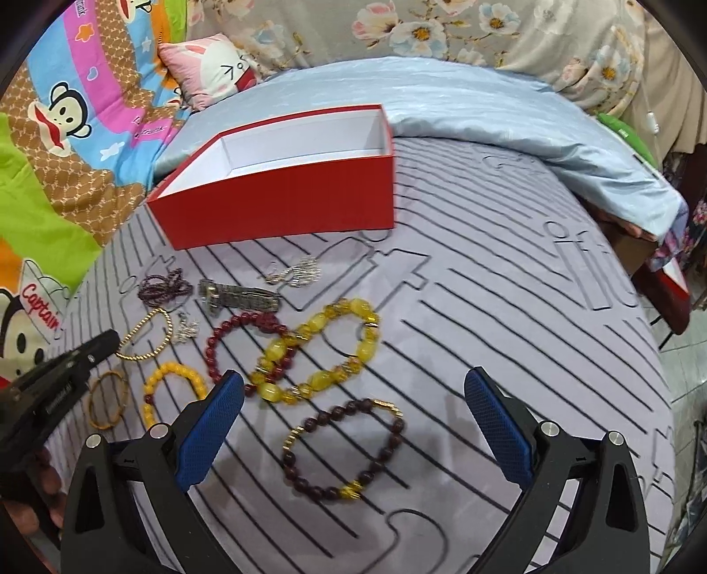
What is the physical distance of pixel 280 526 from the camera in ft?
0.330

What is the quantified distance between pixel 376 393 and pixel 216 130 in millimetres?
528

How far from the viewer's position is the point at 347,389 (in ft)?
0.482

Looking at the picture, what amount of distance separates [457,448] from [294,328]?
121mm

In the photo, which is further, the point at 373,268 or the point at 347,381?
the point at 373,268

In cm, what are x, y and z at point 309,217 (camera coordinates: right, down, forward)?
(-3.7, -6.4, 21.3)

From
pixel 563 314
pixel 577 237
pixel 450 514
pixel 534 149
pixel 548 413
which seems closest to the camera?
pixel 450 514

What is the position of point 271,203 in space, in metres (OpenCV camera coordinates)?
(-0.066, -0.074, 0.201)

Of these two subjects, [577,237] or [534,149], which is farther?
[534,149]

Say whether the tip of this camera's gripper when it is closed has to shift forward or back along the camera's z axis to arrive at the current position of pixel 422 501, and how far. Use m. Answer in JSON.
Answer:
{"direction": "back", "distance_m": 0.025}

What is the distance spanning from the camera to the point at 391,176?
182mm

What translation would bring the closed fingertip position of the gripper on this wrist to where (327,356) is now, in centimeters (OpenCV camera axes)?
(-1.8, -0.1, 3.1)

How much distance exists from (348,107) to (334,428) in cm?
34.0

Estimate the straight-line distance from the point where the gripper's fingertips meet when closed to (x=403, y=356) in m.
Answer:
0.037

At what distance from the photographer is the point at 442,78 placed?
1.976 feet

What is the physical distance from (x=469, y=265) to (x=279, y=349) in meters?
0.143

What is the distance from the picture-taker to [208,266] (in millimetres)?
218

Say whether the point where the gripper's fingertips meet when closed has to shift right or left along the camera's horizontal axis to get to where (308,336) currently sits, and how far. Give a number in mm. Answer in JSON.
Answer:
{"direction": "left", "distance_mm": 29}

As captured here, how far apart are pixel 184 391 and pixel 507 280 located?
23.9 cm

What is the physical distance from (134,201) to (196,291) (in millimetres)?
353

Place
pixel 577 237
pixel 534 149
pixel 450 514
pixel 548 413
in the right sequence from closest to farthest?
pixel 450 514 → pixel 548 413 → pixel 577 237 → pixel 534 149

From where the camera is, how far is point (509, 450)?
0.067 m

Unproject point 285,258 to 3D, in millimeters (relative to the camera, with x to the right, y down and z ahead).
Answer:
(-55, -31, 211)

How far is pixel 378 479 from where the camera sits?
115mm

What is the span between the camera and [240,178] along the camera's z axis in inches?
7.06

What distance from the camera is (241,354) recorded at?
0.546ft

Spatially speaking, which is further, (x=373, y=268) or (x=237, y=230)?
(x=237, y=230)
